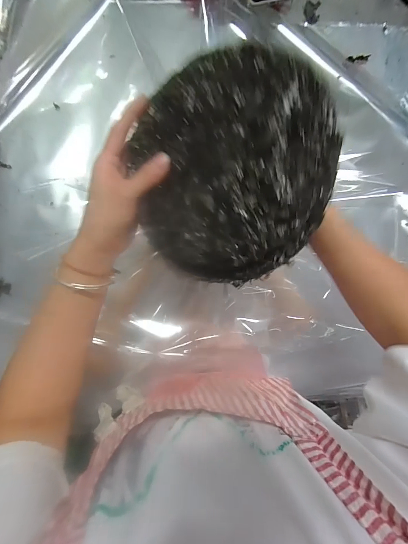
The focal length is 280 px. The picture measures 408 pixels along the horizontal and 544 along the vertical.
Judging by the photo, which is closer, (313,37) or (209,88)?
(209,88)

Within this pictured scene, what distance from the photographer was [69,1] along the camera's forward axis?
1.409ft

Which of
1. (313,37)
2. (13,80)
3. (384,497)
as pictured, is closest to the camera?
(384,497)

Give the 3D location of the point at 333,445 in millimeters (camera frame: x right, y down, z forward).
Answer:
(104, 139, 226)

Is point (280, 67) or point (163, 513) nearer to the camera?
point (163, 513)

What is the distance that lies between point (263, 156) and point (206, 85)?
9.5cm

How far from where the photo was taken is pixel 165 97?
0.294 m

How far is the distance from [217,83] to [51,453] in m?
0.393

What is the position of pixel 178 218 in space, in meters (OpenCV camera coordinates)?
(-0.026, -0.055, 0.289)

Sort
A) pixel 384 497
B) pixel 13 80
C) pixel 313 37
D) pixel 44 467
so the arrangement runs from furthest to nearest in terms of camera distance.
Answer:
pixel 313 37, pixel 13 80, pixel 44 467, pixel 384 497

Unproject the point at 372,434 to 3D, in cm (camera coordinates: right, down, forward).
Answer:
(14.4, 13.8, 24.1)

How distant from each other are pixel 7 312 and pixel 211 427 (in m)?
0.402

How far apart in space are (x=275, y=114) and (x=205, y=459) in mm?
294

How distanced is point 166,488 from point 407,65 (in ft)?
2.523

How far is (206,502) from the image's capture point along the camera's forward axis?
192 mm

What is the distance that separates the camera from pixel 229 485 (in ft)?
0.653

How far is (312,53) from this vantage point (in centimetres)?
49.1

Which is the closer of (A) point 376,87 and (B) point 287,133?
(B) point 287,133

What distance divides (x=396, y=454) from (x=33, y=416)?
33.4 cm

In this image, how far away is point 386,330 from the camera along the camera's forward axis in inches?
12.52

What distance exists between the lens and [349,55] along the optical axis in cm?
53.0

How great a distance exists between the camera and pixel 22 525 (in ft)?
0.689

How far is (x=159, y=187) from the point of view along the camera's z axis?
11.64 inches
